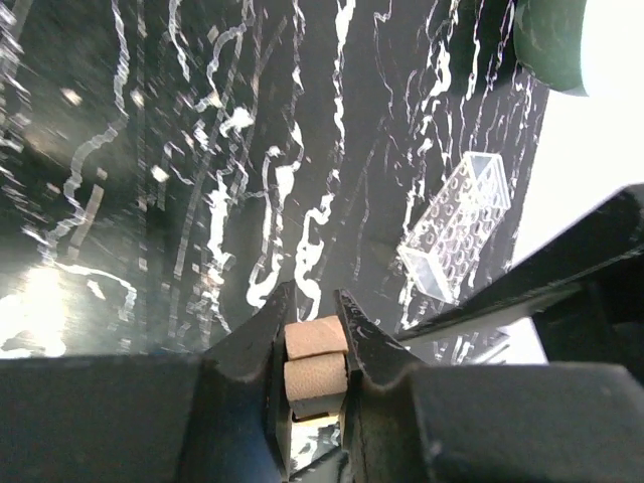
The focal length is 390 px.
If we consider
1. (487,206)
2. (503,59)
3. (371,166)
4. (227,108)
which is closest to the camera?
(227,108)

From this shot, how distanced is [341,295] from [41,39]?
15.4 centimetres

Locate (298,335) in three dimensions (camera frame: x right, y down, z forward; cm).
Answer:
(-0.7, 2.4, 10.6)

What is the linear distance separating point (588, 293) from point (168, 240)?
7.88 inches

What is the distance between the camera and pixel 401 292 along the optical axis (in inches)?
15.11

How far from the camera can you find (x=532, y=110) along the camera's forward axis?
1.591 ft

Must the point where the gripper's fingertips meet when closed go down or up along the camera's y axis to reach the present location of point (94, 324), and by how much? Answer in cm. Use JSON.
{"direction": "down", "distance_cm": 2.0}

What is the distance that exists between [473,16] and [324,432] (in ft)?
1.30

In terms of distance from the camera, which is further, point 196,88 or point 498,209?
point 498,209

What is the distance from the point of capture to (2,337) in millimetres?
170

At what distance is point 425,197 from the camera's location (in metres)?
0.37

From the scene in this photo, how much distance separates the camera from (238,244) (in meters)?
0.24

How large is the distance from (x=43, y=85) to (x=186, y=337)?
0.14 metres

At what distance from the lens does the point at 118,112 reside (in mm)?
178

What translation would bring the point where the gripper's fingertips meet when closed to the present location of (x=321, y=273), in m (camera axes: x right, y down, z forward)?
(0.000, 0.002, 0.149)

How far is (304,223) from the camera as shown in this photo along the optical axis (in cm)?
27.3

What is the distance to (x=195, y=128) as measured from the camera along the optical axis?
204 millimetres

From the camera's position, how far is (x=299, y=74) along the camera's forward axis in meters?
0.24

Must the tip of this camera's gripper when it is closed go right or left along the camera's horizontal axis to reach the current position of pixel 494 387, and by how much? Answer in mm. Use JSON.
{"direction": "right", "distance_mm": 16}

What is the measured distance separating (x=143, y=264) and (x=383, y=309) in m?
0.23

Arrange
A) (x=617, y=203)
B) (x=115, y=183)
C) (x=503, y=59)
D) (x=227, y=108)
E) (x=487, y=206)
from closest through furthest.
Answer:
(x=617, y=203)
(x=115, y=183)
(x=227, y=108)
(x=503, y=59)
(x=487, y=206)

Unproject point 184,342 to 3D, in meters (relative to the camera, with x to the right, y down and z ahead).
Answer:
(-0.082, 0.058, 0.232)

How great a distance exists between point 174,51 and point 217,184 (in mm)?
69

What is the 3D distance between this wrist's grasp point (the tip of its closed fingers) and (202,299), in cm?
11.0

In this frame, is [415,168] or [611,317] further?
[415,168]

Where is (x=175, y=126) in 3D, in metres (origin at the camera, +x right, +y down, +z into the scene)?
(-0.074, -0.060, 0.197)
